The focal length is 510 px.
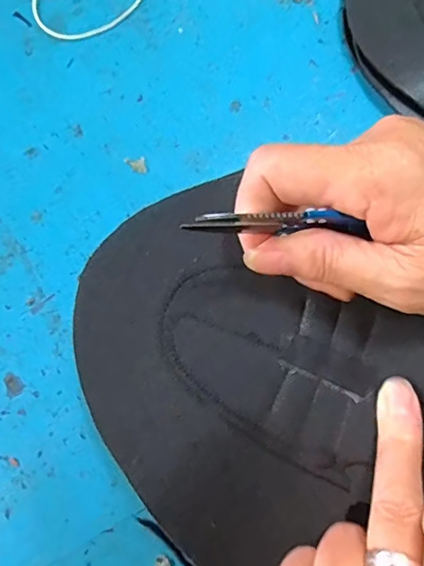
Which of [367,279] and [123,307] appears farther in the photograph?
[123,307]

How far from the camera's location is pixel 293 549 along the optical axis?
0.631 ft

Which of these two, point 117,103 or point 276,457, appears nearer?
point 276,457

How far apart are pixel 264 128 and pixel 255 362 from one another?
132mm

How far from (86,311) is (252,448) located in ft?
0.282

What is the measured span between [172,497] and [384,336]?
0.106 m

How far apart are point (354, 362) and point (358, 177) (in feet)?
0.264

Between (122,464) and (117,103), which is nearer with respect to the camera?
(122,464)

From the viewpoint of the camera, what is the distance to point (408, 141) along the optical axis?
0.168m

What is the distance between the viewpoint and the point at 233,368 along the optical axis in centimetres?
20.8

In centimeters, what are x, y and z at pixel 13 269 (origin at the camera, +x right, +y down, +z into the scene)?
(-10.0, -0.7, 26.6)

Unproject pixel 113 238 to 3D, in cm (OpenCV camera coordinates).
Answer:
(-4.0, -1.8, 21.5)

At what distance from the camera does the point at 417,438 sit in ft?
0.626

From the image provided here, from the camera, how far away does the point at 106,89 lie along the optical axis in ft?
0.931

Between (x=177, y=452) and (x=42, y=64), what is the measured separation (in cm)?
22.2

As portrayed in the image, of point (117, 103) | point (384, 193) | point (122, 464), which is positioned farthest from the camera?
point (117, 103)

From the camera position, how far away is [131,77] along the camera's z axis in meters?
0.284

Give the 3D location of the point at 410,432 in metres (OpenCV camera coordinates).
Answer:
(0.076, 0.057, 0.192)

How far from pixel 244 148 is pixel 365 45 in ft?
0.264

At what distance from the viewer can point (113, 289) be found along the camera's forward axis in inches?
8.33

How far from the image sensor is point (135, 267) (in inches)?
8.40

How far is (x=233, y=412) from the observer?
0.203m

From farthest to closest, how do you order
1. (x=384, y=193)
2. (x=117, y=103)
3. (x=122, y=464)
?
(x=117, y=103)
(x=122, y=464)
(x=384, y=193)
